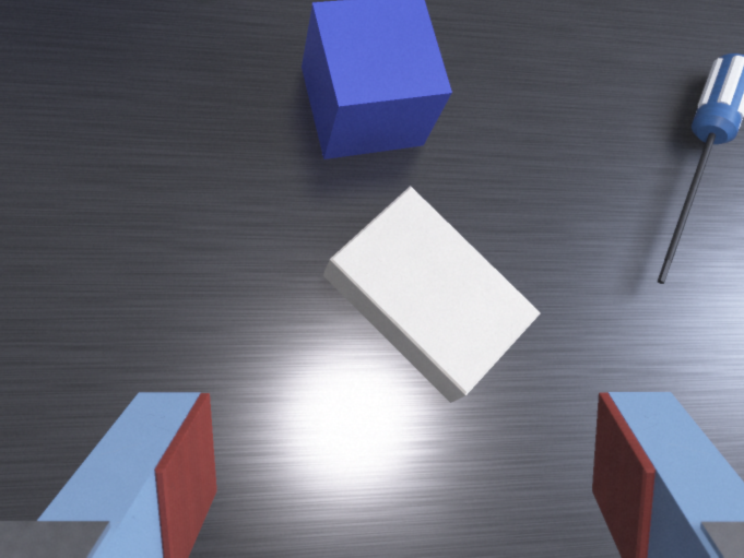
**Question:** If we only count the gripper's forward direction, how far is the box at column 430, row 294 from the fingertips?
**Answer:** 113mm

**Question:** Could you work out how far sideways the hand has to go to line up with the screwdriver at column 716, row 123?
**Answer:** Right 130mm

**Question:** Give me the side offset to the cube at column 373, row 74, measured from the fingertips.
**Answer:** Left 10mm

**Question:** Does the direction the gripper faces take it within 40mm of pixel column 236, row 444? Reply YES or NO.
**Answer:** NO

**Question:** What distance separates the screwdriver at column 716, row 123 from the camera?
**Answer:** 315mm

